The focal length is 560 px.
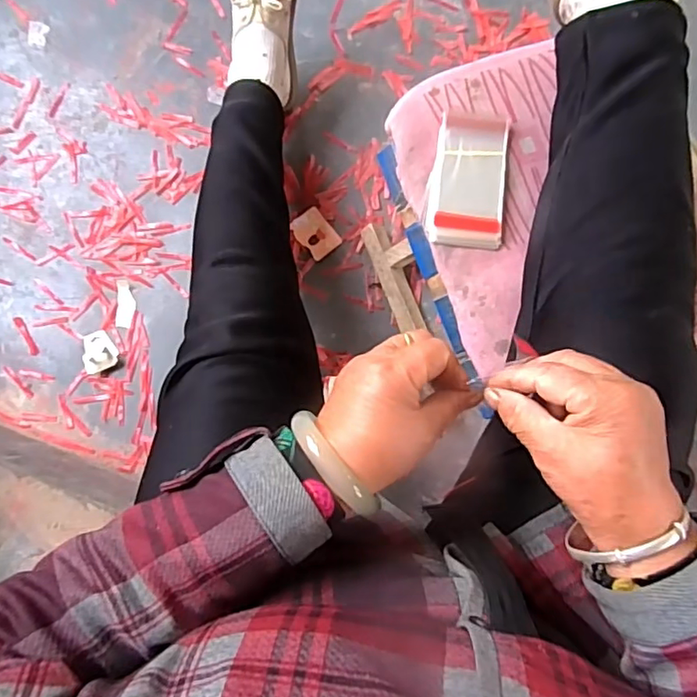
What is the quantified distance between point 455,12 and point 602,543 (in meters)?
0.849

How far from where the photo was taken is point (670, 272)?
0.422 meters

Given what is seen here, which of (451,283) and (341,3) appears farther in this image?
(341,3)

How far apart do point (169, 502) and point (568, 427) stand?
0.740 ft

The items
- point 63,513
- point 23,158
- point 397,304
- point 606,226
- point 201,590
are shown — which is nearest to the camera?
point 201,590

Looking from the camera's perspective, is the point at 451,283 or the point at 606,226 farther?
the point at 451,283

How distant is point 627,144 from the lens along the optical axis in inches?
18.06

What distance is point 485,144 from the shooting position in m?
0.523

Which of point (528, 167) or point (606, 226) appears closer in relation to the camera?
point (606, 226)

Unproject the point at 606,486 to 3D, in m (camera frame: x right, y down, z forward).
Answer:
(0.130, 0.070, 0.281)

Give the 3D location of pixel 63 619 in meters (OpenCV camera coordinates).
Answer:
(-0.143, 0.136, 0.280)

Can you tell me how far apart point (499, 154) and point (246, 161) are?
304 millimetres

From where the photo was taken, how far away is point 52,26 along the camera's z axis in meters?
0.883

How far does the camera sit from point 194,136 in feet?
2.731

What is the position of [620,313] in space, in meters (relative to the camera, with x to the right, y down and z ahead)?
(0.206, -0.027, 0.421)

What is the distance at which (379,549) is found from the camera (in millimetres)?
373

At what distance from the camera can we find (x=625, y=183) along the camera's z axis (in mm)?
447

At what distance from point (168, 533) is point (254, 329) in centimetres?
27.3

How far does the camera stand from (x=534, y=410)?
0.314m

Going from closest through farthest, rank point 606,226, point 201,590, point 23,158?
point 201,590 < point 606,226 < point 23,158

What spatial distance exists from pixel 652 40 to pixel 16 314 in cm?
83.4

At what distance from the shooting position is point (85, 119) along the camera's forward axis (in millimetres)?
847

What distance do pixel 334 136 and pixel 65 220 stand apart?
0.416 m
